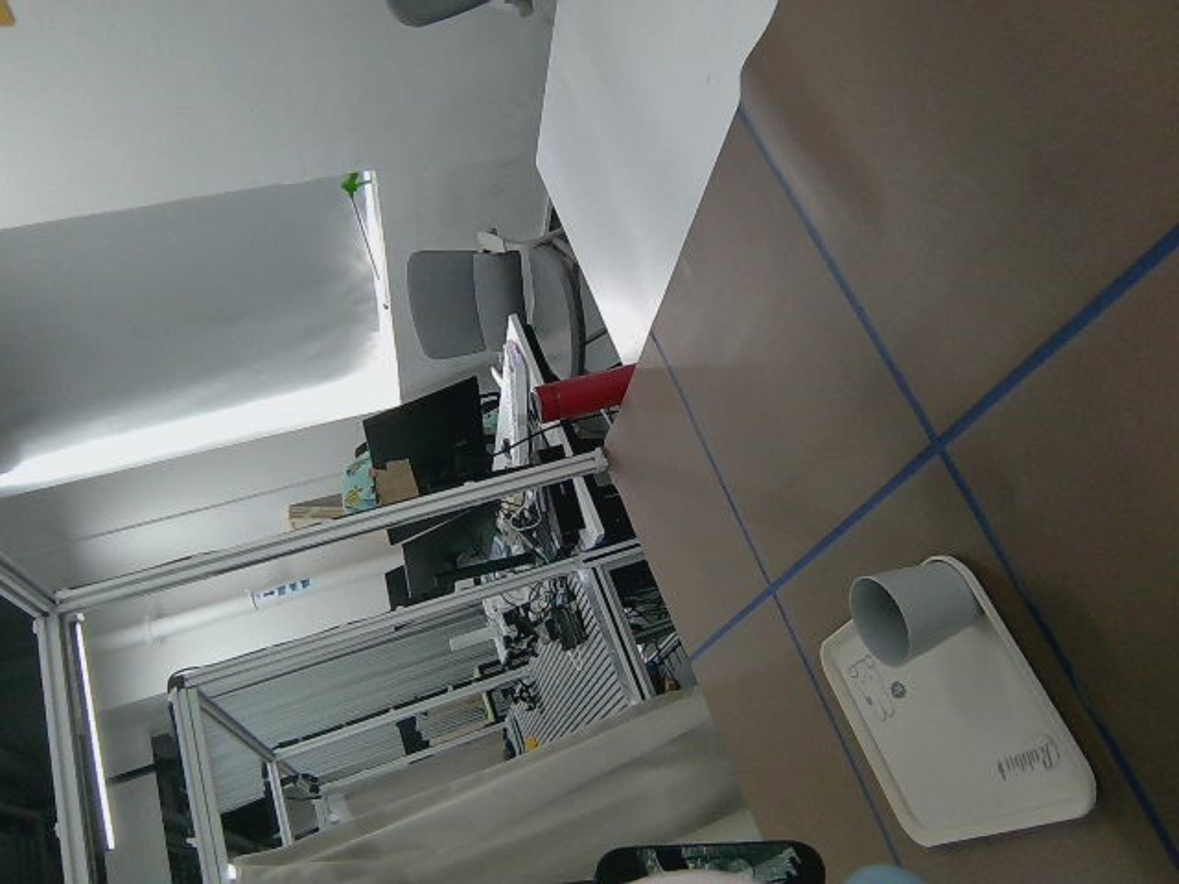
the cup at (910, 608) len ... 10 centimeters
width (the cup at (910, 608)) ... 7 centimeters
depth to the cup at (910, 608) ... 67 centimeters
